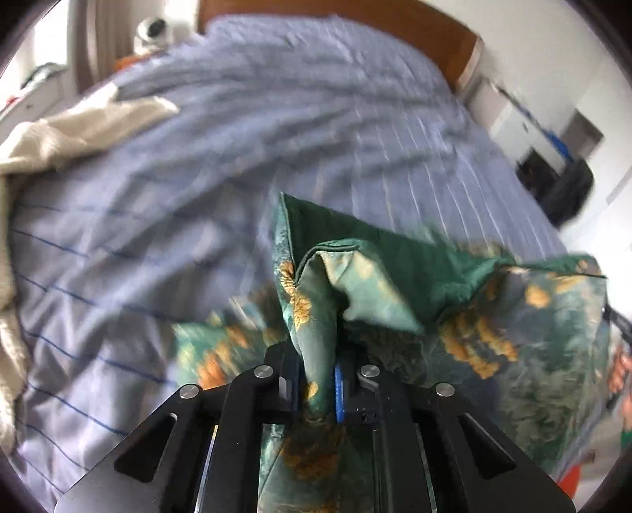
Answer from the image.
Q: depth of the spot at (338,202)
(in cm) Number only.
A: 28
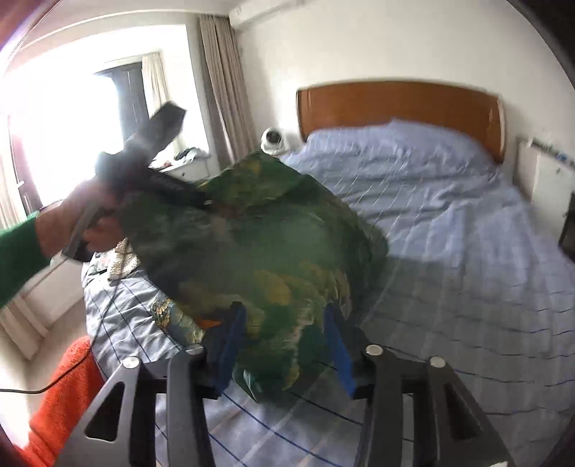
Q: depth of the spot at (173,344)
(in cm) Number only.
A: 27
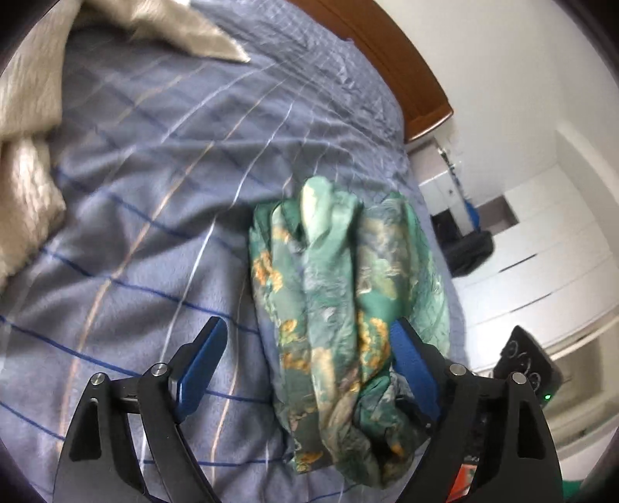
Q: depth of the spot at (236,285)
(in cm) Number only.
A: 17
